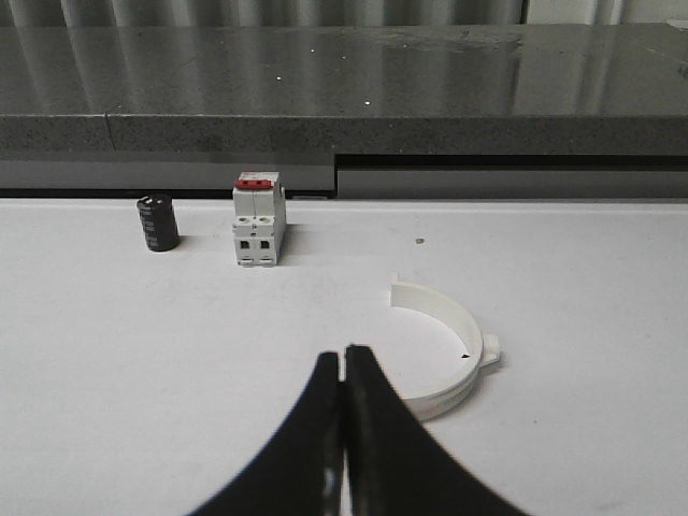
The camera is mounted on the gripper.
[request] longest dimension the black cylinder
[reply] It's about 5.2 centimetres long.
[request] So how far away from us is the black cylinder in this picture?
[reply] I'd estimate 47.9 centimetres.
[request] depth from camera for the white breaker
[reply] About 45.7 centimetres.
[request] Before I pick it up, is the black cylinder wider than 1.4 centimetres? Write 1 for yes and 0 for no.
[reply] 1
